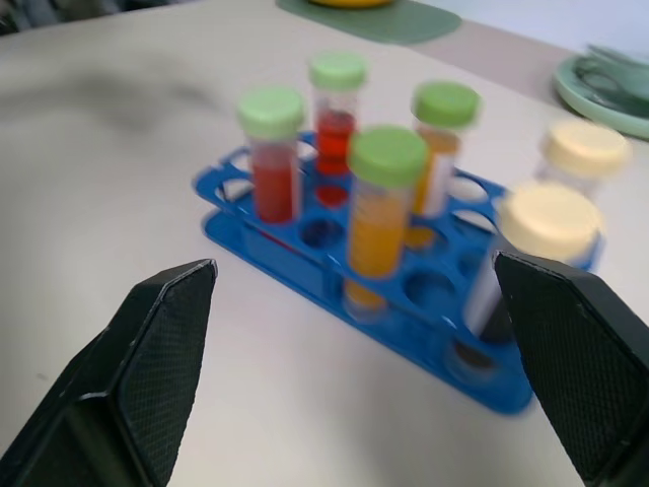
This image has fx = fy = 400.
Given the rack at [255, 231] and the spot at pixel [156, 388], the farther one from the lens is the rack at [255, 231].
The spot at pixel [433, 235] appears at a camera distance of 0.25 m.
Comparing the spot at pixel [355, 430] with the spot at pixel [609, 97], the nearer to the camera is the spot at pixel [355, 430].
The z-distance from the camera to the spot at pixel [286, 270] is 0.26 m.
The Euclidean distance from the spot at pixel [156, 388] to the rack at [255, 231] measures 0.19 m.
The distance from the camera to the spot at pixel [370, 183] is 0.18 m.
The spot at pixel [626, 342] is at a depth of 0.06 m.
